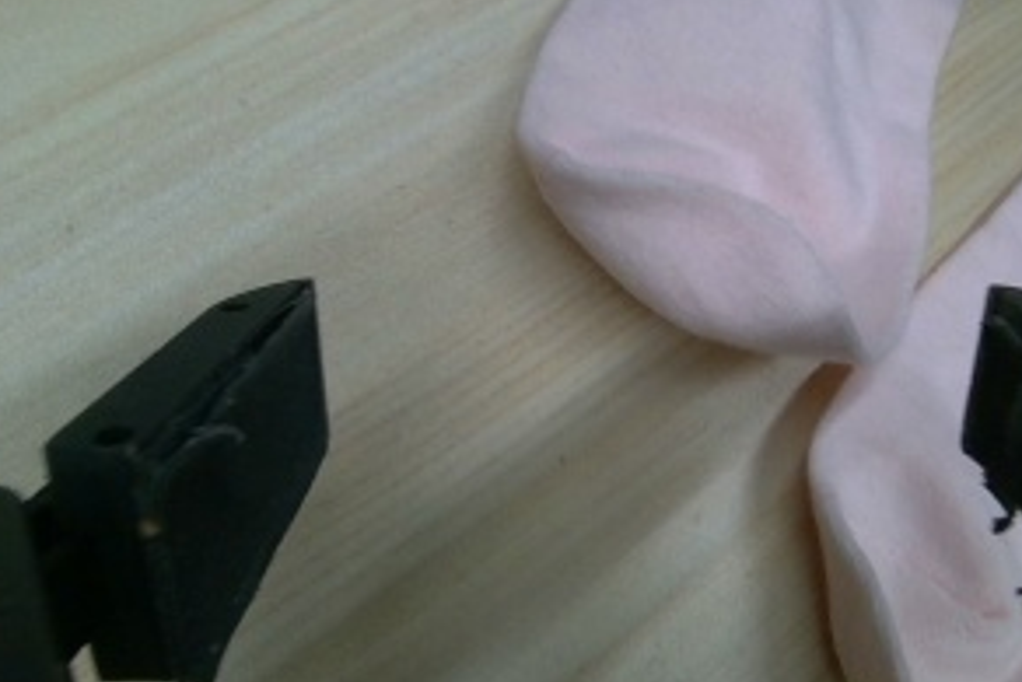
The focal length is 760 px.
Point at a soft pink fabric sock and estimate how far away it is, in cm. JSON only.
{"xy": [729, 96], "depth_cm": 14.4}
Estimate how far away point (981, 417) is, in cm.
9.0
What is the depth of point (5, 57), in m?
0.118
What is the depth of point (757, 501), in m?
0.131
